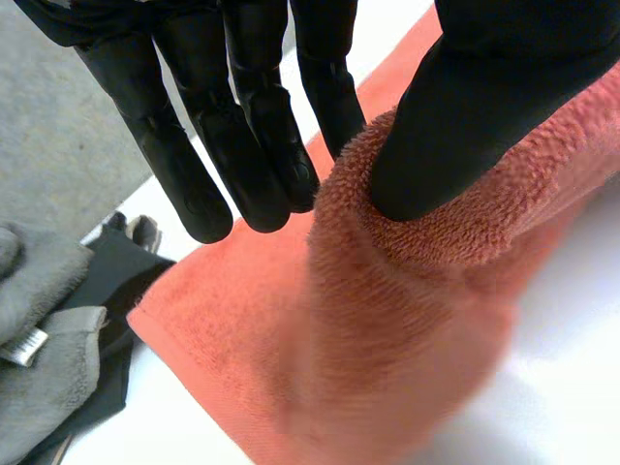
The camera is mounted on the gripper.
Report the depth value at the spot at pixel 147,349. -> The spot at pixel 147,349 sits about 11.5 in away.
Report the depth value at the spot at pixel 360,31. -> The spot at pixel 360,31 sits about 22.3 in away.
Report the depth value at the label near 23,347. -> The label near 23,347 sits about 10.5 in away.
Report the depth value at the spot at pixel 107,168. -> The spot at pixel 107,168 sits about 23.4 in away.
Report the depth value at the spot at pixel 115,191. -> The spot at pixel 115,191 sits about 24.1 in away.
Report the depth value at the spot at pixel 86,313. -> The spot at pixel 86,313 sits about 10.6 in away.
